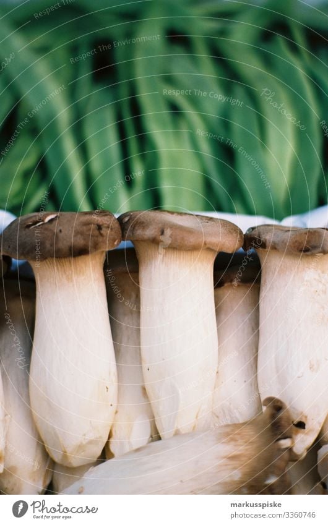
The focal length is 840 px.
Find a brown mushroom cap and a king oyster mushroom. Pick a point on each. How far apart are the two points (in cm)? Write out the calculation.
Brown mushroom cap: pixel (181, 230), depth ≈ 37.9 cm
King oyster mushroom: pixel (199, 461), depth ≈ 38.4 cm
Difference in the image plane ≈ 10.6 cm
Depth difference = 38.4 − 37.9 = 0.5 cm
Total distance = √(difference in the image plane² + depth difference²) = √(10.6² + 0.5²) = 10.6 cm
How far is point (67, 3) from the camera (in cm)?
41.7
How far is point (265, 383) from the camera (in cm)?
39.8
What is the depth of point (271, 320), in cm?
40.2
